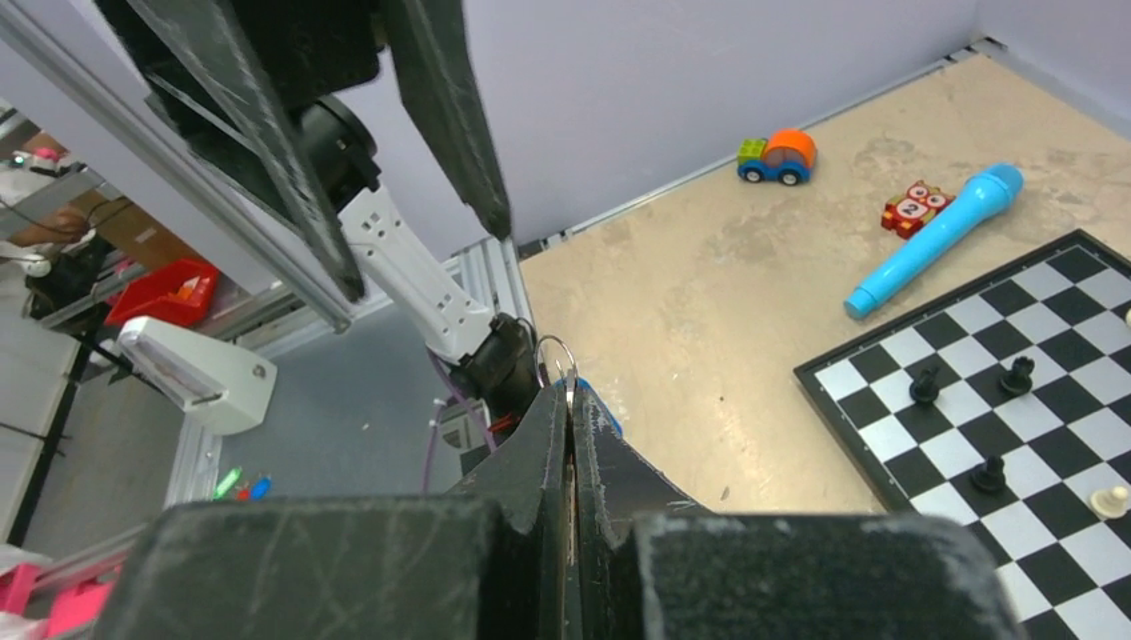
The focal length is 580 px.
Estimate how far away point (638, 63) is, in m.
0.752
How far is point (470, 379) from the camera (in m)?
0.597
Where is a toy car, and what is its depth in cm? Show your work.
Location: (779, 156)
Edge pixels: (738, 158), (815, 158)
Apparent size = 815 - 738 = 77 px
Real size ~ 9.7 cm
Distance = focal length * real size / apparent size = 580 * 9.7 / 77 = 73.1 cm
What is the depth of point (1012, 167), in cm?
61.9
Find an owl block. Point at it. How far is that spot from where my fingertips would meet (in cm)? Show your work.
Where the fingertips would meet: at (568, 430), depth ~ 14.8 cm
Owl block: at (920, 203), depth ~ 65.5 cm
Ahead = object depth - fingertip depth = 65.5 - 14.8 = 50.7 cm
Right of the fingertips ~ 39.5 cm
Down from the fingertips ~ -16.8 cm
Straight-line distance = sqrt(ahead**2 + right**2 + down**2) = sqrt(50.7**2 + 39.5**2 + (-16.8)**2) = 66.4 cm
